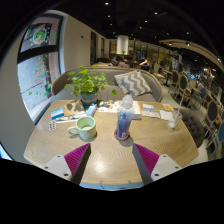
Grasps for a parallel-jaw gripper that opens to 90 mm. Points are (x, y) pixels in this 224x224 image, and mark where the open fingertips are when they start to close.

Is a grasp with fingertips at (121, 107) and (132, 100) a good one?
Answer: Yes

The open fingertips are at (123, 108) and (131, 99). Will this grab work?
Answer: Yes

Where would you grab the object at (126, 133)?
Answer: [[118, 100], [134, 108]]

